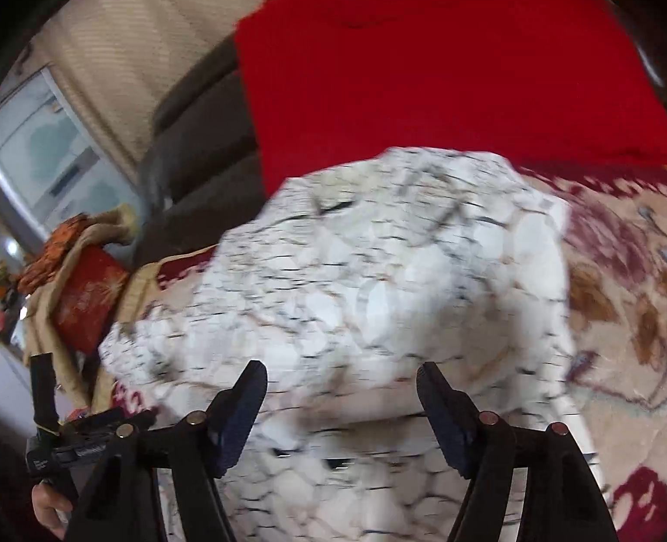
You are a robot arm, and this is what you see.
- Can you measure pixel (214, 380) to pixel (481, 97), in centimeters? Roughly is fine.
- About 48 centimeters.
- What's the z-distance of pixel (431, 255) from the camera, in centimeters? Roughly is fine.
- About 19 centimeters.
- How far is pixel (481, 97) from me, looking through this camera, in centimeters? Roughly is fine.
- About 27 centimeters.
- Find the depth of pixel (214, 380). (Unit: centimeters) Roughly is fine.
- About 22 centimeters.
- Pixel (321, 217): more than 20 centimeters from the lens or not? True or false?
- True.
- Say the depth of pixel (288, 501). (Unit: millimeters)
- About 125 millimeters.
